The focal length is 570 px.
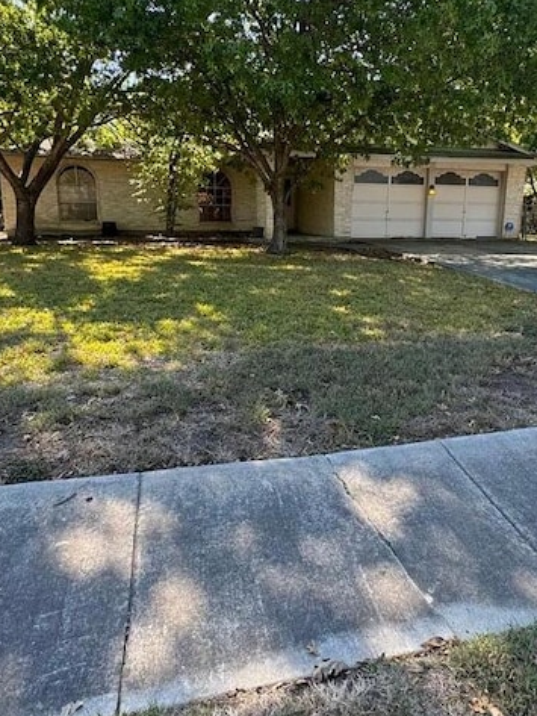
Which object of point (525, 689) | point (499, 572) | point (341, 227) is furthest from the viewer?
point (341, 227)

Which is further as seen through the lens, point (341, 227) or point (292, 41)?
point (341, 227)

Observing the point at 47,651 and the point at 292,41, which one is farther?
the point at 292,41

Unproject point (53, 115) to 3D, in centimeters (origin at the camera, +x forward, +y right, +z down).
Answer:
(1301, -478, -548)

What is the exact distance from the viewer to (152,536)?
8.61 feet

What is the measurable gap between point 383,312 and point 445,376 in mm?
2382

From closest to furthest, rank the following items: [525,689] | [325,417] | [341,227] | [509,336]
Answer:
1. [525,689]
2. [325,417]
3. [509,336]
4. [341,227]

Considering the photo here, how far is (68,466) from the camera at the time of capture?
321 cm

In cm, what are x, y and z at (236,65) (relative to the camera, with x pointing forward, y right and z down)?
(904, -49, -474)

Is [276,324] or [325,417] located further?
[276,324]

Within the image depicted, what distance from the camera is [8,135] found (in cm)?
1454

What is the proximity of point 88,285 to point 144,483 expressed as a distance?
5856mm

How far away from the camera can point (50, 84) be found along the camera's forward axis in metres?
11.2

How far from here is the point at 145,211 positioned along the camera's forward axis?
1923 cm

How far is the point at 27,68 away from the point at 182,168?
6729mm

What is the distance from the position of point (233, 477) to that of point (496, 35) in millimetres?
8903

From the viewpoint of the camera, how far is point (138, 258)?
11.6 m

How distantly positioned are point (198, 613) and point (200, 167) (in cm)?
1665

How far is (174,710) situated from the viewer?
5.96ft

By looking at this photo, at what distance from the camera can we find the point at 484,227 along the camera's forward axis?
1877 centimetres

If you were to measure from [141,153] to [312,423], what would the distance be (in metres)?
16.1

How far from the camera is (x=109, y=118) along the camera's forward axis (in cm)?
1409

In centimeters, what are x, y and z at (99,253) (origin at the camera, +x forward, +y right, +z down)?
(1241, -356, -226)
